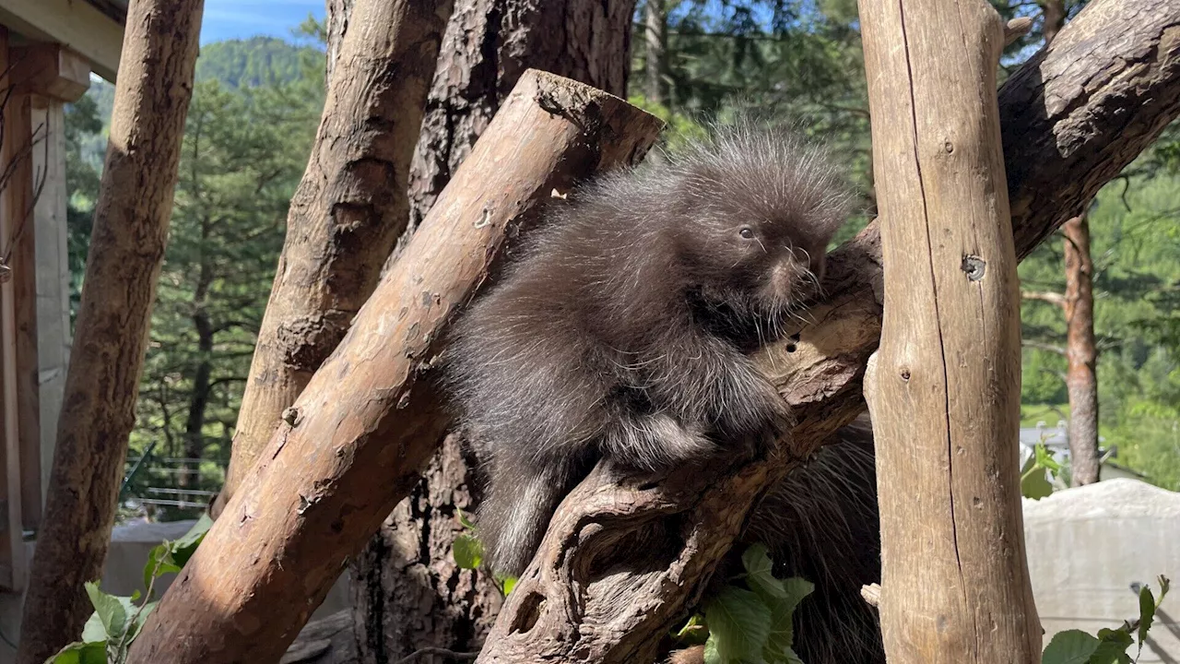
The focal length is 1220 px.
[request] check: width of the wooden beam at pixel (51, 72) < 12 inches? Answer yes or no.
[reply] yes
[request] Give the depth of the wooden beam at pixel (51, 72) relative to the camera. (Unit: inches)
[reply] roughly 149.2 inches
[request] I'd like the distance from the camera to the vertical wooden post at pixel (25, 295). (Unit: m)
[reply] roughly 3.898 metres
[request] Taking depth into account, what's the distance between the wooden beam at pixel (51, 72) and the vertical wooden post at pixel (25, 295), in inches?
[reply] roughly 28.1 inches
